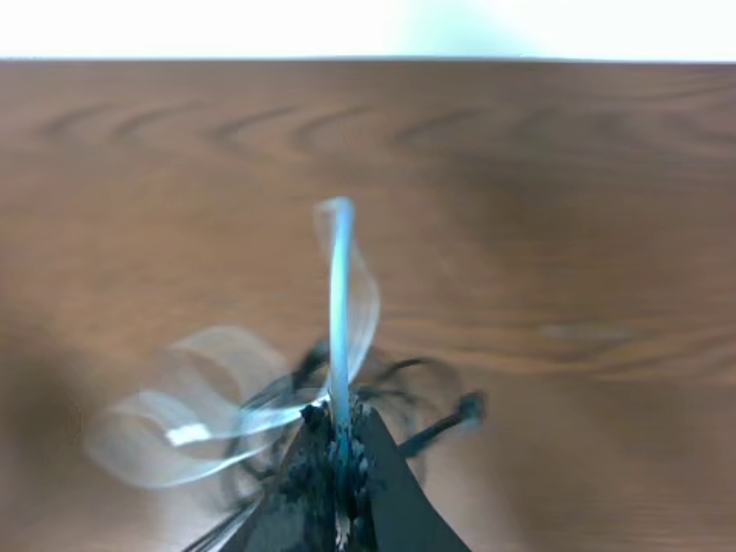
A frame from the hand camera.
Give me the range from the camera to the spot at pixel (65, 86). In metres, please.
The camera is 0.564 m from the spot at pixel (65, 86).
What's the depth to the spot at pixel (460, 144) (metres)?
It's about 0.549 m away.
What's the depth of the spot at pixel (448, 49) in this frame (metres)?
Approximately 0.563 m.
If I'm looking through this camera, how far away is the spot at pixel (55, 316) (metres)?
Close to 0.495 m.
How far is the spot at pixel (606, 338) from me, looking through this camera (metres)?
Looks like 0.500 m.
